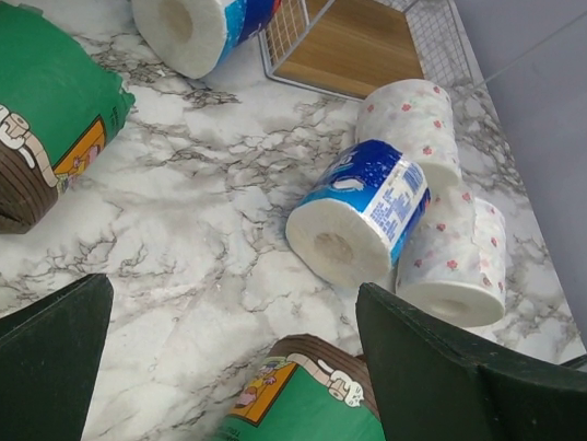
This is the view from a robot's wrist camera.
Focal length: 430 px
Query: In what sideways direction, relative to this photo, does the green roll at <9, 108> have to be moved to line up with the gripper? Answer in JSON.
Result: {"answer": "right"}
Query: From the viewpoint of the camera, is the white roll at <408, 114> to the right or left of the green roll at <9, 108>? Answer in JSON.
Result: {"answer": "right"}
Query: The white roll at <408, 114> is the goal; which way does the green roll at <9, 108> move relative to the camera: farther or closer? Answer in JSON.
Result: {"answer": "farther"}
